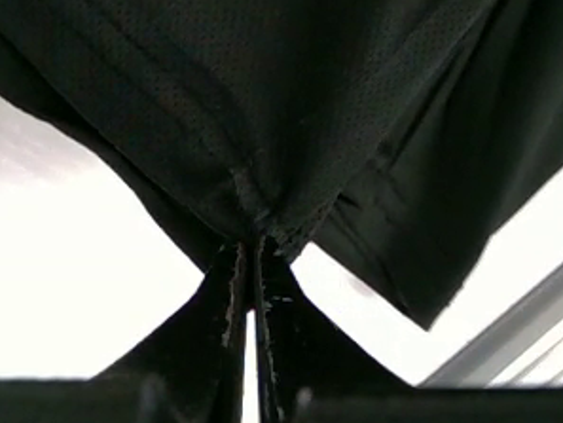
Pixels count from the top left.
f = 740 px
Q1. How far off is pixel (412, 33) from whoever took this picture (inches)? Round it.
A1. Approximately 7 in

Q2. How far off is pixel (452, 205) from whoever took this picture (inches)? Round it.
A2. Approximately 9 in

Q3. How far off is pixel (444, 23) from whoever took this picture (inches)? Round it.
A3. Approximately 7 in

